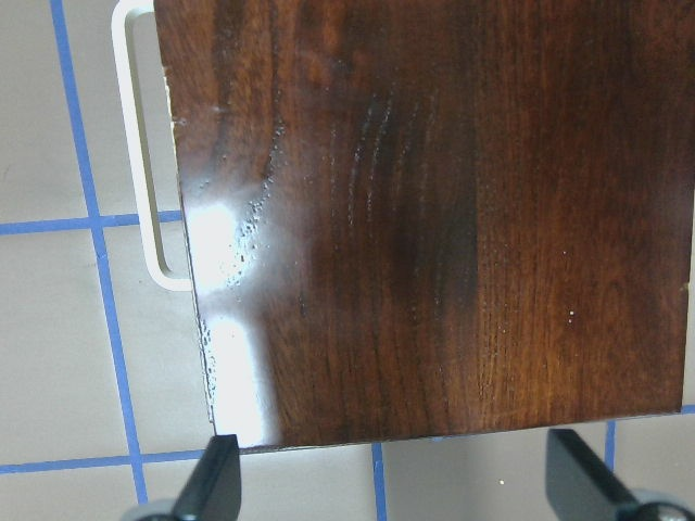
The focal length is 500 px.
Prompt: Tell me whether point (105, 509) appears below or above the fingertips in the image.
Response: below

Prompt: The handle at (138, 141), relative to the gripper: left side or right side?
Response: left

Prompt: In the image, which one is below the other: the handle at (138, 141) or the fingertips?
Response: the fingertips

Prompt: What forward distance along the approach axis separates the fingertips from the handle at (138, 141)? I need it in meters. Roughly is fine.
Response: 0.14 m

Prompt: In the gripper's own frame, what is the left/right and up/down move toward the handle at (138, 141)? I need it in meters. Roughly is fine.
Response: left: 0.14 m / up: 0.11 m

